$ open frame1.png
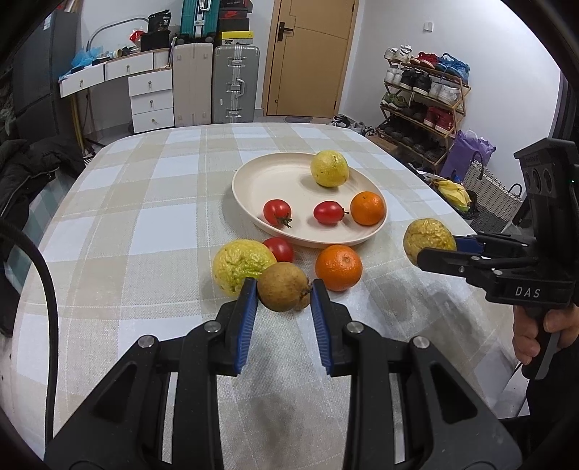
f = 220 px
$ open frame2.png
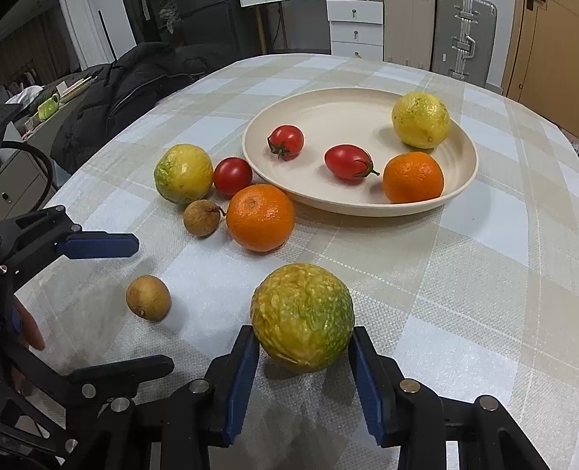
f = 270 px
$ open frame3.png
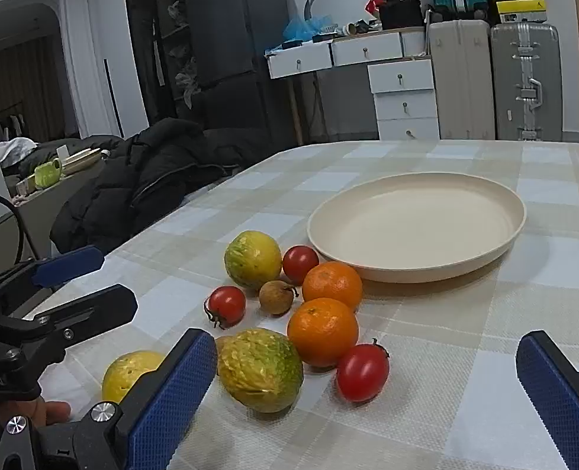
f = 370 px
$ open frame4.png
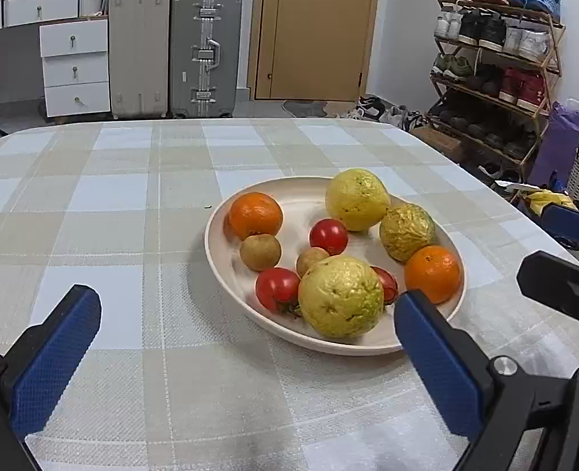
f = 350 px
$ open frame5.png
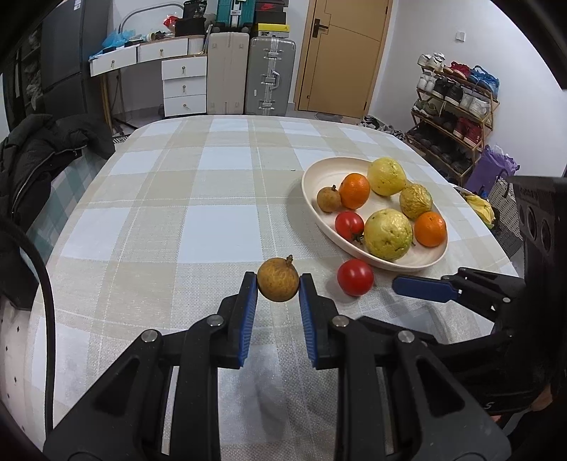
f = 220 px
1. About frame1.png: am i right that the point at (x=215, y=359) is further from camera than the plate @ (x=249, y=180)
no
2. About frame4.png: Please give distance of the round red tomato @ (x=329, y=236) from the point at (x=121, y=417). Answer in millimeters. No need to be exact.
217 mm
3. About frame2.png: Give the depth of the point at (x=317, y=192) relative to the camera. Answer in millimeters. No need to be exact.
201 mm
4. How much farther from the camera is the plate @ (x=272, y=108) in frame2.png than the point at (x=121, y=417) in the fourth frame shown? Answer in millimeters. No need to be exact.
89 mm
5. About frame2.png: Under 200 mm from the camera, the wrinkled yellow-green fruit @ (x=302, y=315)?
yes
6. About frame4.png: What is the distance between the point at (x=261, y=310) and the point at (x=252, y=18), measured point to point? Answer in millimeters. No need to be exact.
2496 mm
